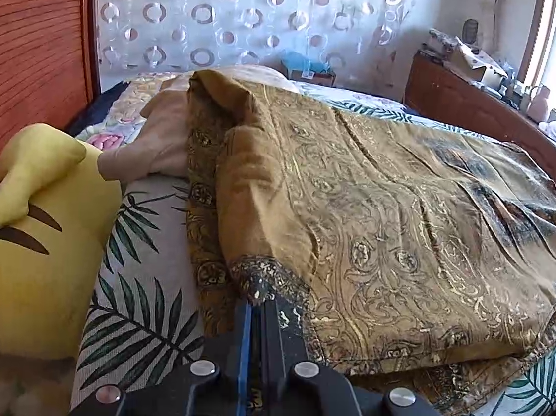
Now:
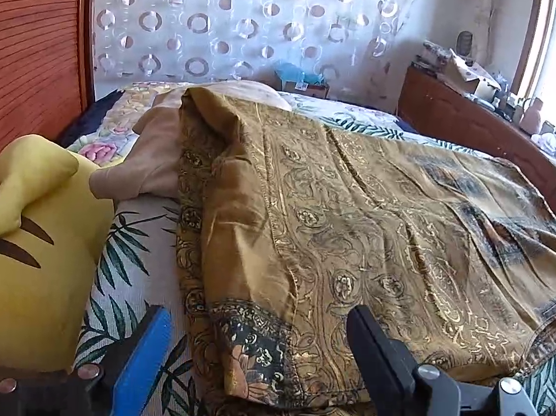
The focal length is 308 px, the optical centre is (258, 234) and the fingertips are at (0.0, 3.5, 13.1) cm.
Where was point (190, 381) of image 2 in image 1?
[201, 357]
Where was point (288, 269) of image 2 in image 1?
[309, 228]
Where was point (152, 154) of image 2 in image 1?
[160, 135]
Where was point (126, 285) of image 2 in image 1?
[136, 263]
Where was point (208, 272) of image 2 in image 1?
[224, 235]
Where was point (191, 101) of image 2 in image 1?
[199, 83]
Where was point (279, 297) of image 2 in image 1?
[302, 255]
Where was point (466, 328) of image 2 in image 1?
[486, 298]
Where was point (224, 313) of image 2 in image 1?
[244, 270]
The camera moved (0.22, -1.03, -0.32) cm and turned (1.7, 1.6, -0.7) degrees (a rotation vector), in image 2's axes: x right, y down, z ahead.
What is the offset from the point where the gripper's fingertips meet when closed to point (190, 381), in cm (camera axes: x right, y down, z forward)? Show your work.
Match in image 1: (201, 357)
Lens distortion: too large to triangulate
Depth by eye ~ 14.1 cm
Right of the camera ~ -3.5 cm
Down from the camera ~ 7.5 cm
Offset = (right, down, depth) - fingertips = (-3.5, 7.5, 14.1) - (0.0, 3.5, 13.1) = (-3.5, 4.0, 1.0) cm
Between the fingers? no
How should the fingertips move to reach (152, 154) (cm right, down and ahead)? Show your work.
Match in image 1: (160, 135)
Lens distortion: too large to triangulate
Depth by eye ~ 24.8 cm
Right of the camera ~ -9.1 cm
Down from the camera ~ -6.9 cm
Offset = (right, down, depth) - fingertips = (-9.1, -6.9, 24.8) - (0.0, 3.5, 13.1) = (-9.1, -10.4, 11.7) cm
Between the fingers? no
